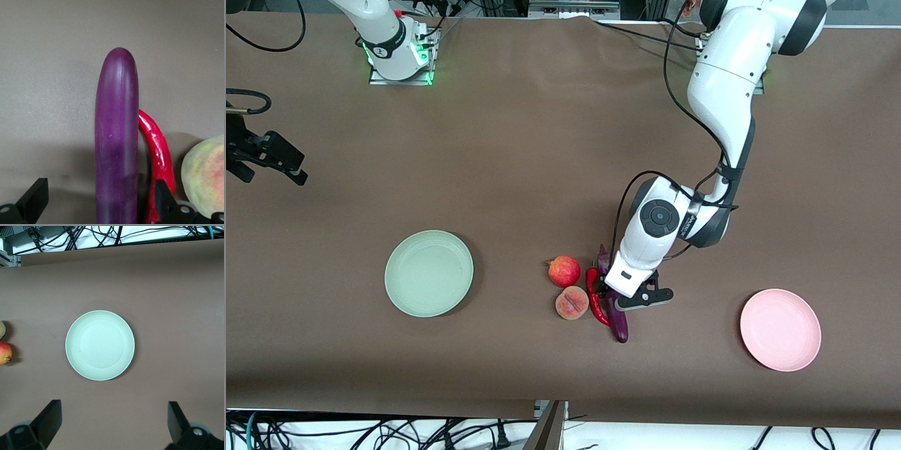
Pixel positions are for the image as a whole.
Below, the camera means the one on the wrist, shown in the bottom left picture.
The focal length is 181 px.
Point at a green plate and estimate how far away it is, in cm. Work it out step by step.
Position in the image: (100, 345)
Endpoints: (75, 320), (124, 370)
Apparent size = sqrt((124 - 75)^2 + (370 - 320)^2) = 70 px
True size ≈ 23.0 cm
Distance = focal length * true size / apparent size = 181 * 23.0 / 70 = 59.5 cm
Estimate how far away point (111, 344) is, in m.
0.597
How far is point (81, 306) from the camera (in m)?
0.614
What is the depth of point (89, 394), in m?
0.602
